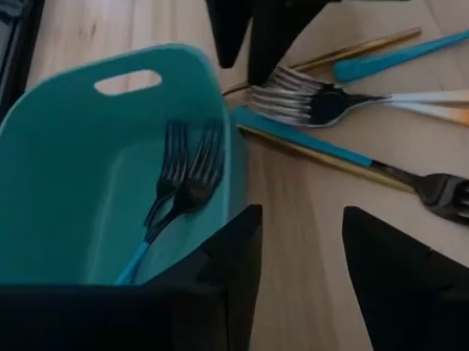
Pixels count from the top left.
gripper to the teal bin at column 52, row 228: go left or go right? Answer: left
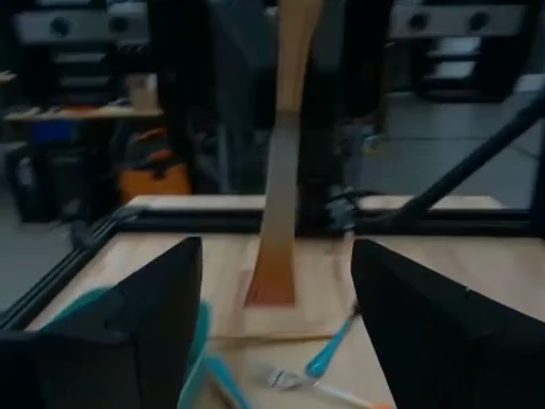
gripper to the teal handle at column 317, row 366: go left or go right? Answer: right
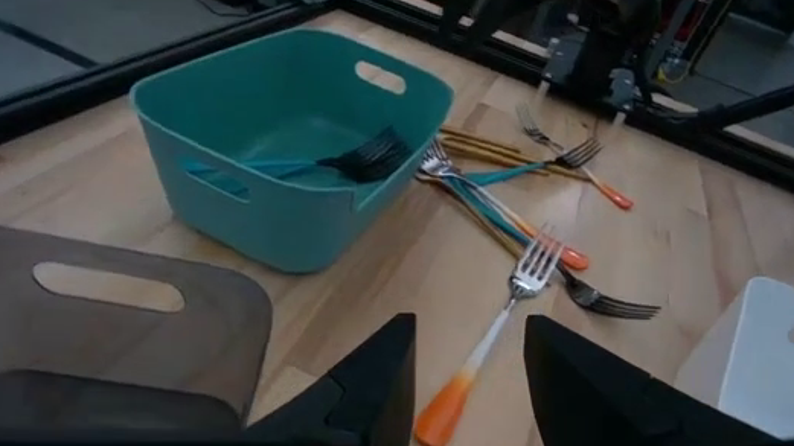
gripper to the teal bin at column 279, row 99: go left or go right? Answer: left
